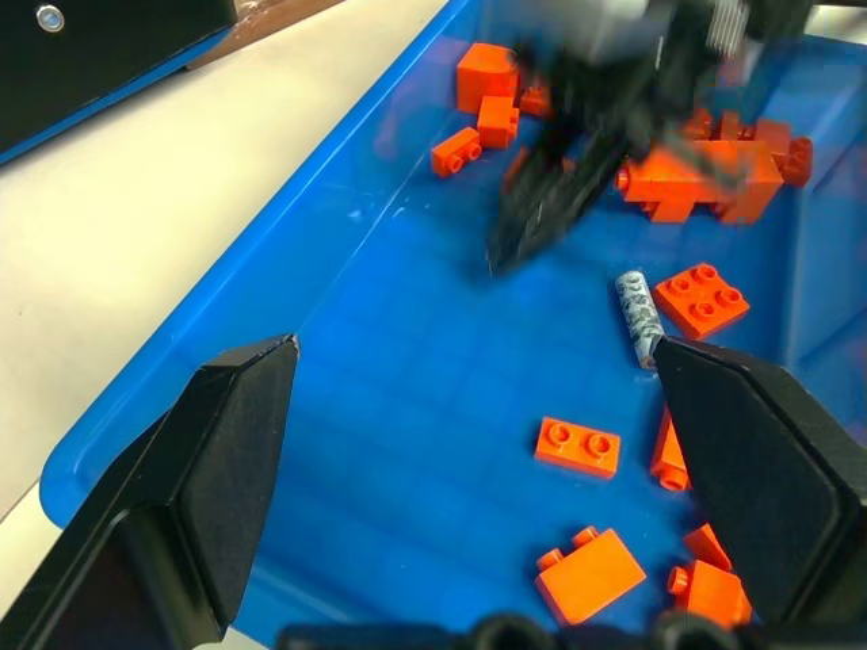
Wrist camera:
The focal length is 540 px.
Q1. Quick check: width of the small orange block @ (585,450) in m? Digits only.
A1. 0.016

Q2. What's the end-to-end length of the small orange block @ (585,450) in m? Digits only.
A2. 0.029

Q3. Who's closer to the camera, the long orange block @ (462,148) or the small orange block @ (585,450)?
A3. small orange block

